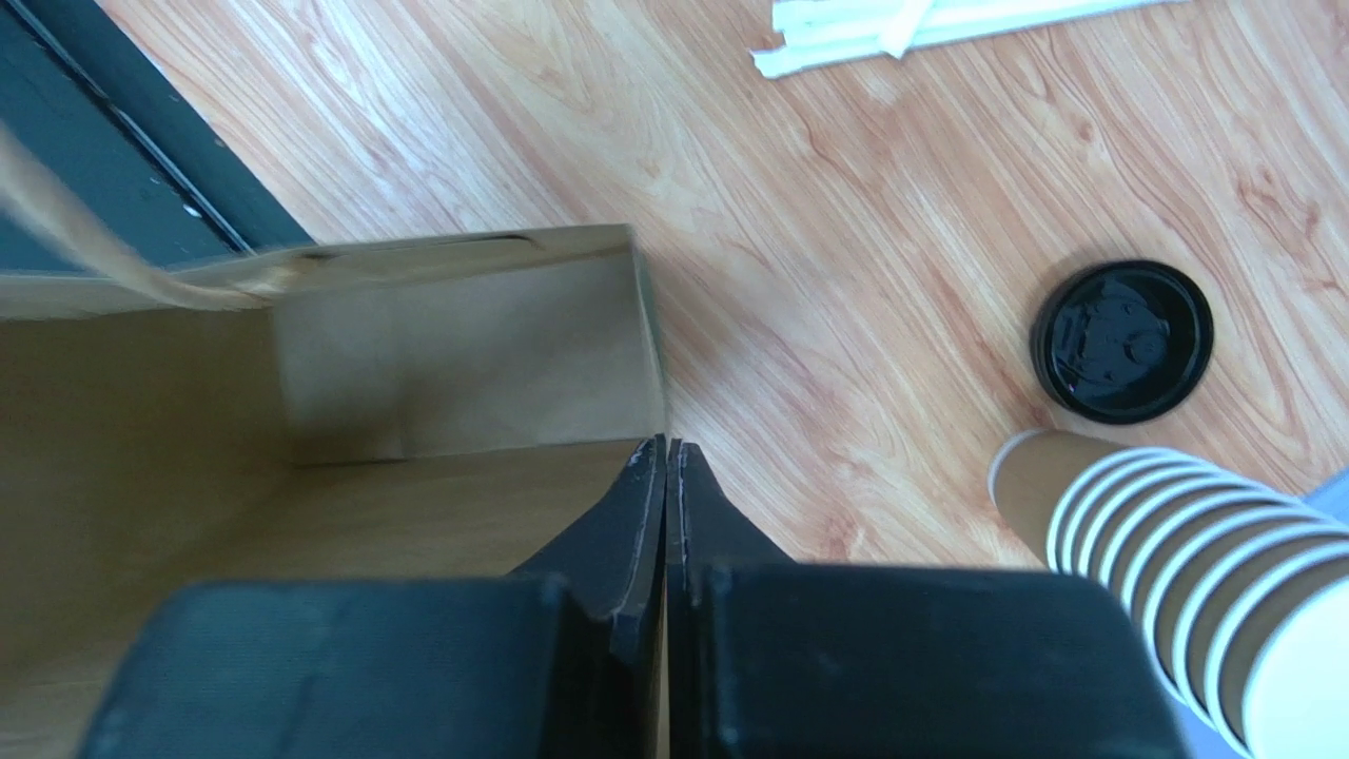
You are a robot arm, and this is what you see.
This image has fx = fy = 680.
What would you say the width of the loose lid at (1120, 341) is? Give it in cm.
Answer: 9.7cm
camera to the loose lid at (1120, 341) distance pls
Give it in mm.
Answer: Maybe 380mm.
